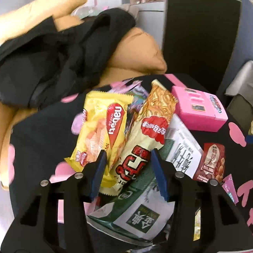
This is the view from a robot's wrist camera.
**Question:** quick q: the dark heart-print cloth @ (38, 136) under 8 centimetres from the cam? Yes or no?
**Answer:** No

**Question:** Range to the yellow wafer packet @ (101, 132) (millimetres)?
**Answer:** 132 millimetres

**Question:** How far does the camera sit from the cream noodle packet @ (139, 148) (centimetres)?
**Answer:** 12 centimetres

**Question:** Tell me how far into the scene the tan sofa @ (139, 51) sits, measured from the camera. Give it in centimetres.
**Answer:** 29 centimetres

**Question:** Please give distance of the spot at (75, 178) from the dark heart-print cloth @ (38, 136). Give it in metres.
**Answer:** 0.17 metres

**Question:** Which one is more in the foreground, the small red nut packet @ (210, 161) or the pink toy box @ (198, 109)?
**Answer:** The small red nut packet

